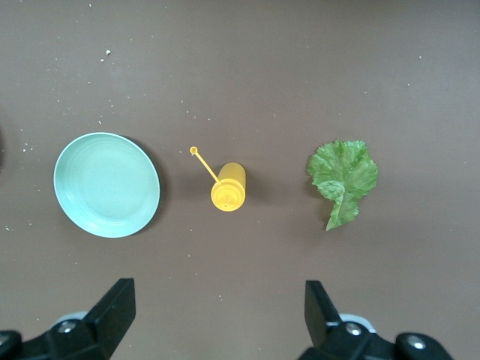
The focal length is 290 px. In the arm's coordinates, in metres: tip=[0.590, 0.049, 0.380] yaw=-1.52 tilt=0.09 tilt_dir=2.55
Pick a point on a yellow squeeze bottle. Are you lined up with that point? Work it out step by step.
Yellow squeeze bottle: at (226, 188)
Spot straight below the gripper: (241, 192)
Error right in the picture ≈ -0.019 m
Error up in the picture ≈ 0.006 m
Picture right, in the arm's axes = (cos(yaw), sin(yaw)) = (cos(-1.52), sin(-1.52)) = (0.051, -0.999)
Picture up, in the arm's axes = (-sin(yaw), cos(yaw)) = (0.999, 0.051)
Move = error right × picture right + error up × picture up = -0.019 × (0.051, -0.999) + 0.006 × (0.999, 0.051) = (0.005, 0.019) m
Target = tip + move = (0.590, 0.049) + (0.005, 0.019) = (0.595, 0.068) m
Length of the move = √(0.005² + 0.019²) = 0.01965 m
Lined up (within 0.02 m)? 0.01965 < 0.02, so yes
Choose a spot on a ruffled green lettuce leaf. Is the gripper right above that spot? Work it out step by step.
Ruffled green lettuce leaf: at (343, 179)
Spot straight below the gripper: (241, 192)
Error right in the picture ≈ 0.179 m
Error up in the picture ≈ -0.009 m, ignoring height (the point only appears above the landing spot because of the viewpoint)
Picture right, in the arm's axes = (cos(yaw), sin(yaw)) = (cos(-1.52), sin(-1.52)) = (0.051, -0.999)
Picture up, in the arm's axes = (-sin(yaw), cos(yaw)) = (0.999, 0.051)
Move = error right × picture right + error up × picture up = 0.179 × (0.051, -0.999) + (-0.009) × (0.999, 0.051) = (0.000, -0.179) m
Target = tip + move = (0.590, 0.049) + (0.000, -0.179) = (0.590, -0.130) m
Length of the move = √(0.000² + (-0.179)²) = 0.179 m
Lined up (within 0.02 m)? 0.179 ≥ 0.02, so no
